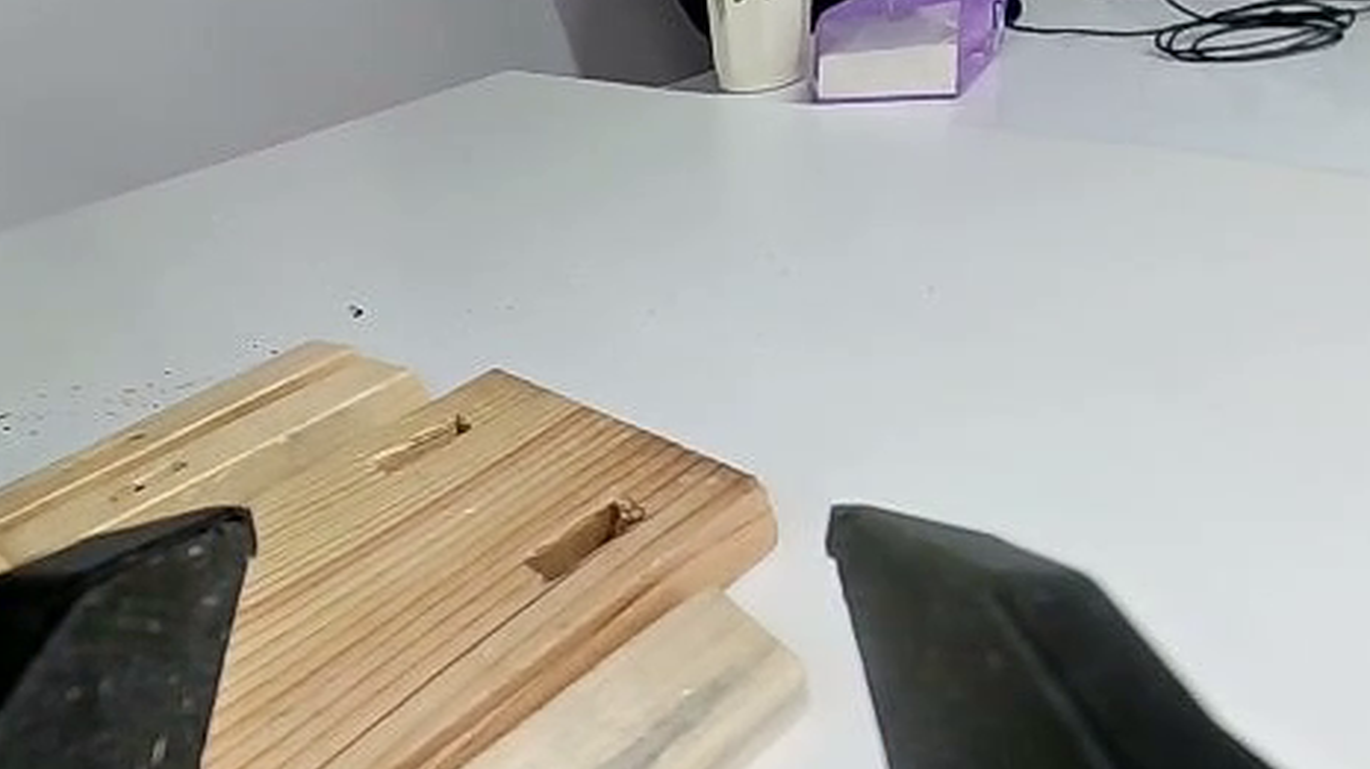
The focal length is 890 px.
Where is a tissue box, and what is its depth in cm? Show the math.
Position in the image: (920, 42)
Edges: (818, 34), (1004, 28)
Size in the image = √((1004 − 818)² + (34 − 28)²) = 186 px
Physical size ≈ 13.3 cm
Depth = focal length × physical size ÷ size in the image = 890 × 13.3 ÷ 186 = 63.6 cm
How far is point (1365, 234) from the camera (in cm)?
33.9
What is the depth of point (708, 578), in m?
0.24
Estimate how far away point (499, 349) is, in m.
0.41
